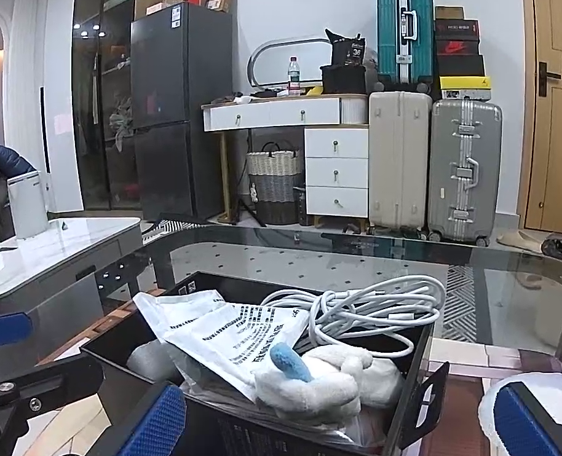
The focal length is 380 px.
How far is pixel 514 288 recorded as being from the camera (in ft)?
1.432

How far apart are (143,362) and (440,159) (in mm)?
1745

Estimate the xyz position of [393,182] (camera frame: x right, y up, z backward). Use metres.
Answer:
(0.556, 0.237, -1.827)

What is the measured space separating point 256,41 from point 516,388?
265.6 cm

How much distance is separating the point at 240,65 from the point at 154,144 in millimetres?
787

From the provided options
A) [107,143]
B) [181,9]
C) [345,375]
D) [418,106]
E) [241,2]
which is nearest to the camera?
[345,375]

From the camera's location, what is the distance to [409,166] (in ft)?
5.802

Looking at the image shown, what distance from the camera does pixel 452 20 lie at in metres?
1.619

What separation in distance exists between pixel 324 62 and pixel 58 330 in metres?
2.141

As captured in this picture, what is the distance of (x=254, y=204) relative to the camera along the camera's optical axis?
2363 mm

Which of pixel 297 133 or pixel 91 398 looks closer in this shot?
pixel 91 398

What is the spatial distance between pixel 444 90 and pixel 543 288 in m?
1.533

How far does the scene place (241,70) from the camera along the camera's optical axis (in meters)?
2.468

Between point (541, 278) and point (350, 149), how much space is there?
4.947ft

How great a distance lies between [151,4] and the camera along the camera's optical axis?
2.255m

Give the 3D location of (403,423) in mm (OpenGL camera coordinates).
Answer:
(49, -81, -135)

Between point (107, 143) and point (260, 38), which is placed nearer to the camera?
point (260, 38)

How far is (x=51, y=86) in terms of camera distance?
2710 mm

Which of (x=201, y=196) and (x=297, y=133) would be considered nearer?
(x=297, y=133)

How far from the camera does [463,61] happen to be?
63.34 inches

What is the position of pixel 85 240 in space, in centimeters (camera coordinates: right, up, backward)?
(-58.9, -1.9, -102.4)

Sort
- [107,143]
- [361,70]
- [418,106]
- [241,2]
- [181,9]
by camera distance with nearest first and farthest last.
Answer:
1. [418,106]
2. [361,70]
3. [181,9]
4. [241,2]
5. [107,143]

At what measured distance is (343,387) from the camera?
0.474 feet
